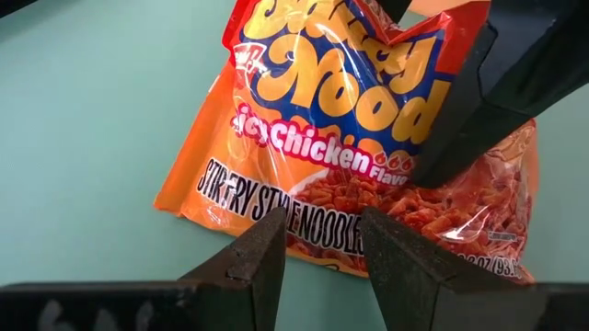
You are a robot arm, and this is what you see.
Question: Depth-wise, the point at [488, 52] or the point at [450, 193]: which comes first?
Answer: the point at [488, 52]

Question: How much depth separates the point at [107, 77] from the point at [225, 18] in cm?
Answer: 3.3 centimeters

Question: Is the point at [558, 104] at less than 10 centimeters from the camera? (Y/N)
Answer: N

